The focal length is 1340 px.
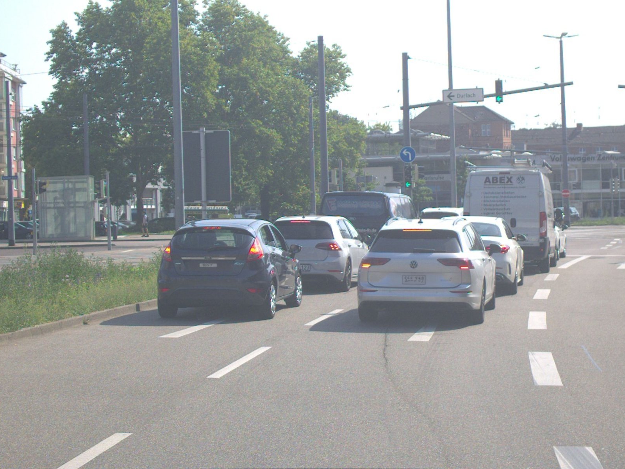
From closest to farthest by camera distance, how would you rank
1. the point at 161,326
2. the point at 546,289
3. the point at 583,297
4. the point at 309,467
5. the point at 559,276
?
the point at 309,467 → the point at 161,326 → the point at 583,297 → the point at 546,289 → the point at 559,276

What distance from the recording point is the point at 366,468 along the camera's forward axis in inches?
316

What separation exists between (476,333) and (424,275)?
102 centimetres

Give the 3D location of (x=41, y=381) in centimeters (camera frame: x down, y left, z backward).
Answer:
(131, 243, -1200)

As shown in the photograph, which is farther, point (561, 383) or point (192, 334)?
point (192, 334)

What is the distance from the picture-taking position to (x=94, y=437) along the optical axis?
9216mm

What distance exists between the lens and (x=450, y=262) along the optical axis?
17714mm

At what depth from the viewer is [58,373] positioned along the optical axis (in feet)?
41.1

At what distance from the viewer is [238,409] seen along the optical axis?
412 inches

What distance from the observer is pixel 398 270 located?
58.4ft

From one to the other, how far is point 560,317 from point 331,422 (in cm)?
1036

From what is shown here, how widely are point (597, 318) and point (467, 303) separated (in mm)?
2872

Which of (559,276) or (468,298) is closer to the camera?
(468,298)

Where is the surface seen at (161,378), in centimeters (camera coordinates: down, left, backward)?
(132, 138, -1230)

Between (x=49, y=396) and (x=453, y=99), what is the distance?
127 ft

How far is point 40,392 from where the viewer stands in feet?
37.4

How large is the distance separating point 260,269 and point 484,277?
126 inches

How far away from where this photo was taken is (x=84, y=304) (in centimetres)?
1902

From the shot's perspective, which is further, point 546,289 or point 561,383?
point 546,289

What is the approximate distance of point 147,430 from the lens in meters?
9.54

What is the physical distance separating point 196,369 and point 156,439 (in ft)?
12.9

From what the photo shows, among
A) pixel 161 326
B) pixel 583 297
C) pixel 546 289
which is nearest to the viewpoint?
pixel 161 326

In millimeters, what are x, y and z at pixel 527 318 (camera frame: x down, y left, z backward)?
(1219, -3144, -19600)
